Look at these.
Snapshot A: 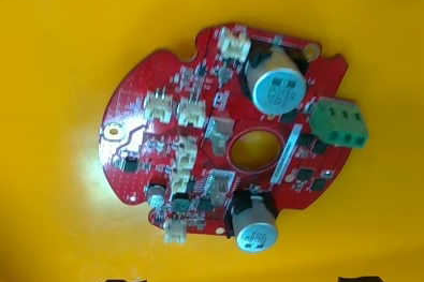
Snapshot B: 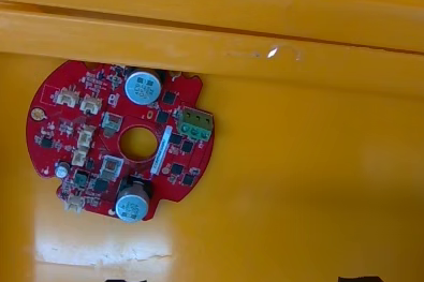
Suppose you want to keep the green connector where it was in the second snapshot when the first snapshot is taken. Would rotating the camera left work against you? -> yes
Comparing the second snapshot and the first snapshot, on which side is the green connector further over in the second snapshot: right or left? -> left
